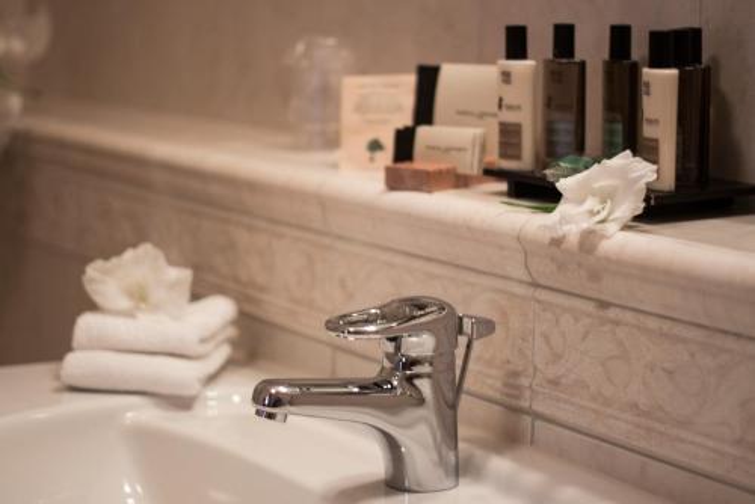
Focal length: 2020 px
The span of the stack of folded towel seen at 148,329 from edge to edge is 0.13 m.
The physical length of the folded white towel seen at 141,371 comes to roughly 0.13 m.
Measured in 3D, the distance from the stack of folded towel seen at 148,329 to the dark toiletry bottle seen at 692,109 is 0.48 m.
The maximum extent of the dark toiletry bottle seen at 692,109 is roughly 0.12 m.
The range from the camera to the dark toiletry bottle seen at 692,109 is 1.49 m.
